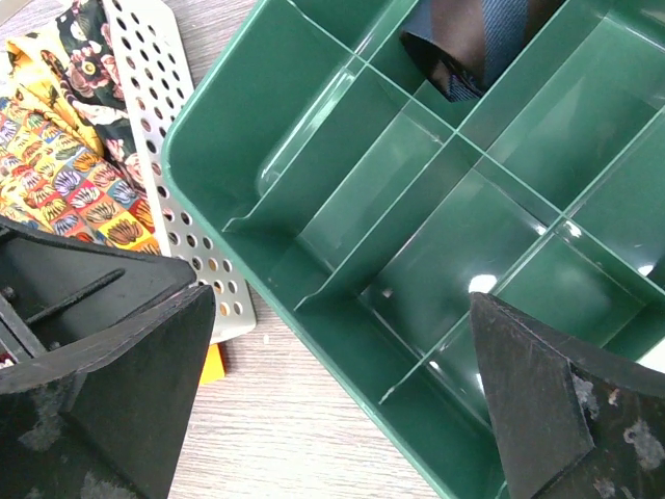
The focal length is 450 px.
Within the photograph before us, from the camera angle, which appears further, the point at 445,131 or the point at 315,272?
the point at 315,272

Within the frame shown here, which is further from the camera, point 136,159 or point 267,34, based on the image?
point 136,159

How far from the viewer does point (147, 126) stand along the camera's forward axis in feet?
0.90

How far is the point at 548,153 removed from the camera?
250 millimetres

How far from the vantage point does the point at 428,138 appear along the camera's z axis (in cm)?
27.8

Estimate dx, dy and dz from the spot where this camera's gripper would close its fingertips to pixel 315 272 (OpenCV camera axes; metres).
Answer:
(-0.012, -0.003, 0.129)

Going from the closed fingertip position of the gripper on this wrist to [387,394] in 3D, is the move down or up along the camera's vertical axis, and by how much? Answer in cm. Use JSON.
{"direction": "down", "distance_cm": 4.7}

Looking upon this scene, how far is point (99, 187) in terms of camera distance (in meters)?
0.28

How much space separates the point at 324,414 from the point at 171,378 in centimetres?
19.4

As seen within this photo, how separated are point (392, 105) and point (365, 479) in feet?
0.76

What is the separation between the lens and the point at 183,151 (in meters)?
0.26

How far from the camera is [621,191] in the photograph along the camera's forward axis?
0.23 metres

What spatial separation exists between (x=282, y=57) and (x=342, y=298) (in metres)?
0.15

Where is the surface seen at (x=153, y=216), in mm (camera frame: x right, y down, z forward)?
(-101, -18, 256)

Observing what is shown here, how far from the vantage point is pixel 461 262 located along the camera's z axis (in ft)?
0.87

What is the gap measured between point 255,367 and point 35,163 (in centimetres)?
20.8

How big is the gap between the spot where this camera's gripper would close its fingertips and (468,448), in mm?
125

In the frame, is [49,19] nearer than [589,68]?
No

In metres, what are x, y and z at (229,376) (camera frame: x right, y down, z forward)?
(-0.074, 0.092, 0.325)

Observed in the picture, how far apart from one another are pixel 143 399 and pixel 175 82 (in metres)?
0.28

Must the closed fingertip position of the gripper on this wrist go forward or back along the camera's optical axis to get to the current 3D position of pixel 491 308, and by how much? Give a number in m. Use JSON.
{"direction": "back", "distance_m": 0.022}

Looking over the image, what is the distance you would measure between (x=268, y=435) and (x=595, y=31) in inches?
12.62

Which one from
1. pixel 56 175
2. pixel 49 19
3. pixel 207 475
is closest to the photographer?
pixel 56 175

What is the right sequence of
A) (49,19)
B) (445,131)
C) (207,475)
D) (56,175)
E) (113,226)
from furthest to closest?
1. (49,19)
2. (207,475)
3. (56,175)
4. (113,226)
5. (445,131)

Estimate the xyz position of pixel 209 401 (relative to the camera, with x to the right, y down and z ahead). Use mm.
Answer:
(-90, 112, 331)

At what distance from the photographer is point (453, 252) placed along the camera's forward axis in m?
0.27

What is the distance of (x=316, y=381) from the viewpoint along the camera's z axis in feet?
0.98
